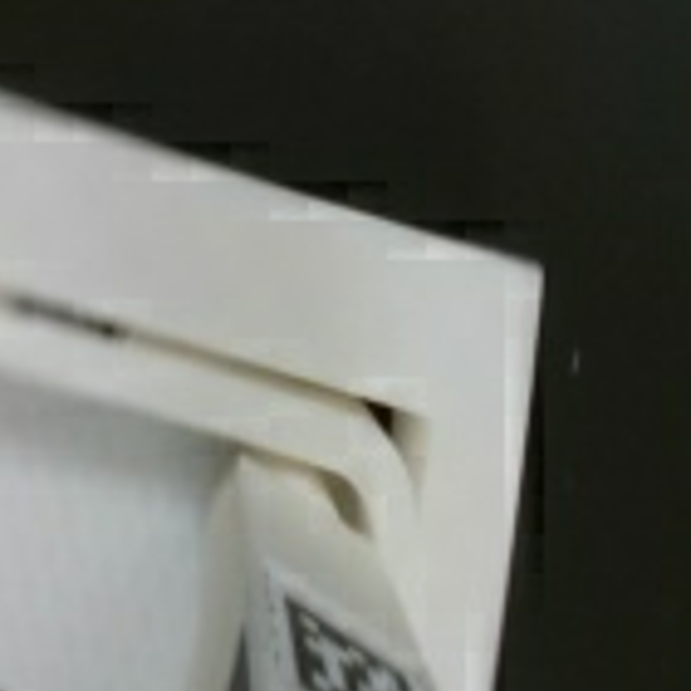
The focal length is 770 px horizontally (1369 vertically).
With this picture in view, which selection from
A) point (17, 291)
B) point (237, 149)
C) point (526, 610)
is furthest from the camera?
point (526, 610)

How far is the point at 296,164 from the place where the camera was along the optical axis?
0.180 meters

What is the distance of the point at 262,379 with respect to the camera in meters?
0.155

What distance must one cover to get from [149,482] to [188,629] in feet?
0.072

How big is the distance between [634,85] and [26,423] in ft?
0.490

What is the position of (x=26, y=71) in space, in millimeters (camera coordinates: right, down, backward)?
(-71, -34, -167)

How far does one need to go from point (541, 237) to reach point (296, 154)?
0.198 ft

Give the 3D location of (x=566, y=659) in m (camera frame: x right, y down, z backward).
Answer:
(0.055, 0.044, -0.200)

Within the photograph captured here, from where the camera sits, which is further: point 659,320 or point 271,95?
point 659,320

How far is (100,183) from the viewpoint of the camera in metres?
0.145

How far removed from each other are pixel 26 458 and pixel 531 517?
0.398ft

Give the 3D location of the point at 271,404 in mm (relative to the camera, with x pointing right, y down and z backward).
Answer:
(-15, 7, -154)

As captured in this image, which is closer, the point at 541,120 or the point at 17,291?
the point at 17,291

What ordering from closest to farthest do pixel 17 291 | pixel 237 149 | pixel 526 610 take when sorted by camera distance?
1. pixel 17 291
2. pixel 237 149
3. pixel 526 610

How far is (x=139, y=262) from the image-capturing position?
0.148 metres

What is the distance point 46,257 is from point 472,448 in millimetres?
88

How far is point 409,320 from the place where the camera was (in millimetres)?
158

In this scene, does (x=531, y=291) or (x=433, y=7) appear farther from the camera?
(x=433, y=7)

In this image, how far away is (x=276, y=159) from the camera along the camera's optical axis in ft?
0.587

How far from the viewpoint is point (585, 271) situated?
0.635ft

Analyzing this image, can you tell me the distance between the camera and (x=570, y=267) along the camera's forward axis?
0.633 ft

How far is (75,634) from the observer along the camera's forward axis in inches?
6.92

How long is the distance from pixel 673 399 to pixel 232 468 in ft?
0.362
